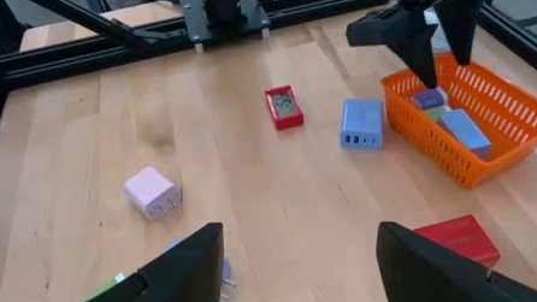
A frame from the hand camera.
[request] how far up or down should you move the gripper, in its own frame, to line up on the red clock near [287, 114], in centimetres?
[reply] Down: 4.5 centimetres.
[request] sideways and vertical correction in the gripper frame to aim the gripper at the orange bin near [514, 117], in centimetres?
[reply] Right: 25.4 centimetres; down: 3.4 centimetres.
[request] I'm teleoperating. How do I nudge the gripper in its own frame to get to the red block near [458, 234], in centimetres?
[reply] Right: 15.4 centimetres; down: 11.2 centimetres; forward: 20.2 centimetres.
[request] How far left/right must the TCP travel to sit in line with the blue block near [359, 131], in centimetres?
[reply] Right: 8.9 centimetres.
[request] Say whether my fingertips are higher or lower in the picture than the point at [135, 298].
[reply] Higher.
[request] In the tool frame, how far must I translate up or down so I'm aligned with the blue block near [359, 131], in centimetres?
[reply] Down: 5.2 centimetres.
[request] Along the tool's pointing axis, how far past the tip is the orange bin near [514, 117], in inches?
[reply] ~12.5 inches.
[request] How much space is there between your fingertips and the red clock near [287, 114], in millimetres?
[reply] ~381 millimetres.
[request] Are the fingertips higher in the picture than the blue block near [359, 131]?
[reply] Nope.
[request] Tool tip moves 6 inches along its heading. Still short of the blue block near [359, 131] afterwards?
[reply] Yep.
